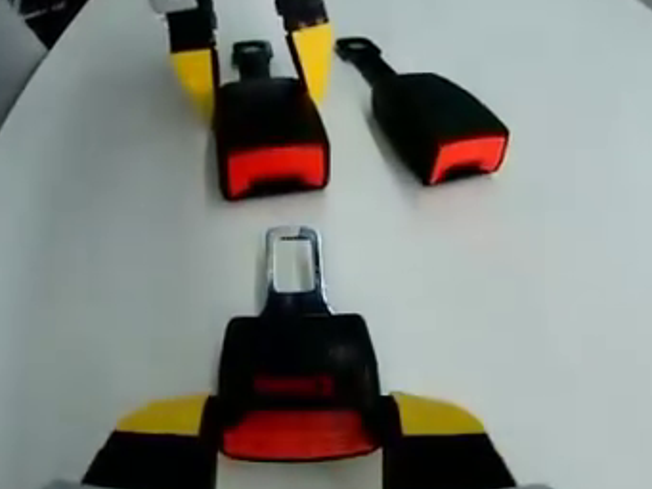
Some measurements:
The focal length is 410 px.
<question>Is the spot at 488,360 farther from the camera than the spot at 155,29, or is it the other way around?</question>
<answer>the spot at 155,29</answer>
<question>what is the distance from camera to the spot at 478,165 minus the distance to the spot at 320,421
Report lengths in centimeters.</question>
<answer>~8.0 centimeters</answer>
<question>Along the viewing direction, how far away is the spot at 612,224, in centimeters?</question>
<answer>~19.0 centimeters</answer>
<question>How far would I have to move to get from the spot at 488,360 to the spot at 612,224 in a straight line, in centimeters?</question>
<answer>~12.4 centimeters</answer>
<question>If you measured from the camera, would the spot at 48,180 or the spot at 408,407 be closer?</question>
<answer>the spot at 408,407</answer>
